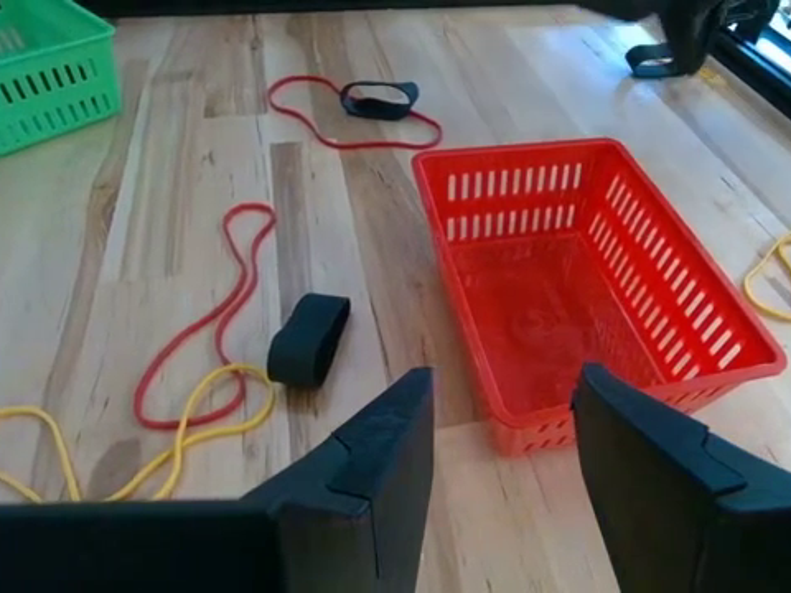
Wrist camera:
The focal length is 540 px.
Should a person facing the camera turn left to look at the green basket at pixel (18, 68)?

no

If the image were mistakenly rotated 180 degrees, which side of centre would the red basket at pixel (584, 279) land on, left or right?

left

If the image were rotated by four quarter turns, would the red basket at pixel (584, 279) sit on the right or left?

right

